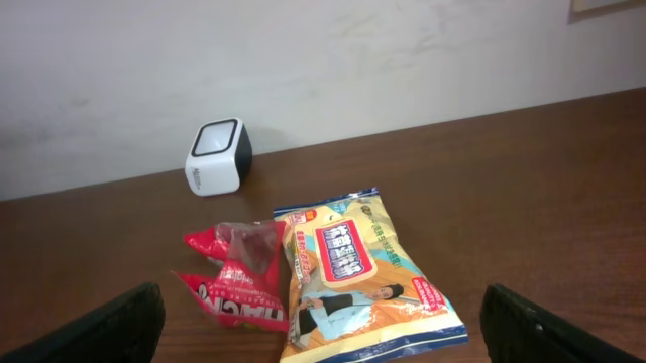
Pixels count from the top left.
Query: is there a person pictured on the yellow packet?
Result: yes, there is
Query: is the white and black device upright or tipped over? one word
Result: upright
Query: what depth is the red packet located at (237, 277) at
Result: About 28.4 cm from the camera.
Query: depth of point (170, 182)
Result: That's 64.6 cm.
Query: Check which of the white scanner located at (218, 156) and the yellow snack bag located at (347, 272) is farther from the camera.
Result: It would be the white scanner.
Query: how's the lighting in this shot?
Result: fairly dim but clear enough
